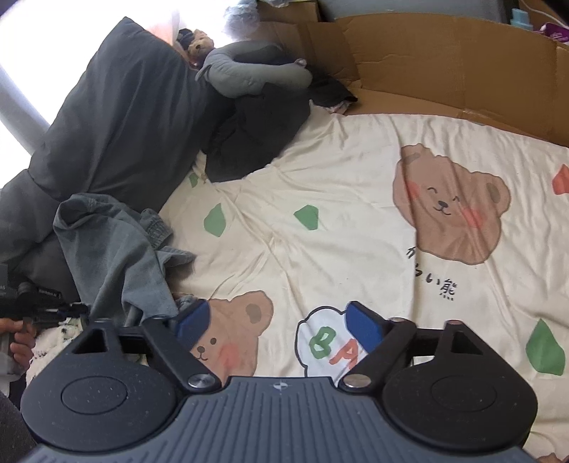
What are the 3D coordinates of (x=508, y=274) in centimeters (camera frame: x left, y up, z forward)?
(-27.8, -4.3, 23.5)

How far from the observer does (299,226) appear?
0.42m

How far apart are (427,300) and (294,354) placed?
0.566 feet

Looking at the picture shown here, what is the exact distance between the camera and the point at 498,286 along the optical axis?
23.5cm

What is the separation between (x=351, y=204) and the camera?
1.311 feet

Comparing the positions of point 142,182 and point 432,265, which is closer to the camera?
point 432,265

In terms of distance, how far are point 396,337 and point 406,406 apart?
36mm

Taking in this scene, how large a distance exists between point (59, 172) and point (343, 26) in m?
0.80

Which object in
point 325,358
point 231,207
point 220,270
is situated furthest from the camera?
point 231,207

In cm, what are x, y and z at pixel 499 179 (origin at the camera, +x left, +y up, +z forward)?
(-34.0, 9.3, 30.4)

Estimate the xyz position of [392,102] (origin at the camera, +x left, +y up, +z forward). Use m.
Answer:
(-0.269, 0.332, 0.548)

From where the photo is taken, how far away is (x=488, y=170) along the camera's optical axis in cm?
32.1

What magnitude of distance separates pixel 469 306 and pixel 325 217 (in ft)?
0.82

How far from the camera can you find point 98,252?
50.2 centimetres

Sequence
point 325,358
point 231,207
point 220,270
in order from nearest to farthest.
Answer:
point 325,358, point 220,270, point 231,207

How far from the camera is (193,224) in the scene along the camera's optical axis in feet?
1.80

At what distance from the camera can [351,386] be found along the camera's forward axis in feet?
0.18

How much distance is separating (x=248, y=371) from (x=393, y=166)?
38.2 centimetres

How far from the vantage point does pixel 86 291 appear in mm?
487

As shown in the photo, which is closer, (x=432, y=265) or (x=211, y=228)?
(x=432, y=265)

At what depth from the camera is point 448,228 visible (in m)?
0.31

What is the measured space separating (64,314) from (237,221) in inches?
14.82
